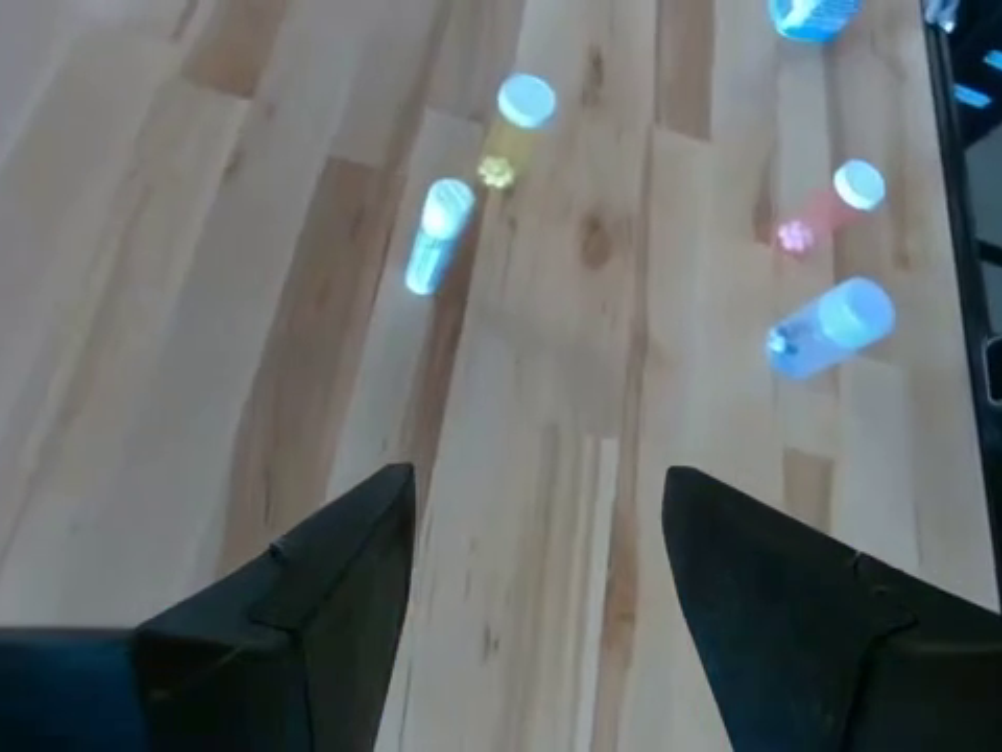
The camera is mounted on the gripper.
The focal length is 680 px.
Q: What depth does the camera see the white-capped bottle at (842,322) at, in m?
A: 0.328 meters
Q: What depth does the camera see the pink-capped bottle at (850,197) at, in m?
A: 0.354 meters
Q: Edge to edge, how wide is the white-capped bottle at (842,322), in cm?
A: 3.2 centimeters
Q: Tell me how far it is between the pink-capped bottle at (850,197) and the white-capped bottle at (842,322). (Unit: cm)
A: 7.6 centimeters
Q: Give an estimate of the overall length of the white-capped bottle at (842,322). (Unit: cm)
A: 6.8 centimeters
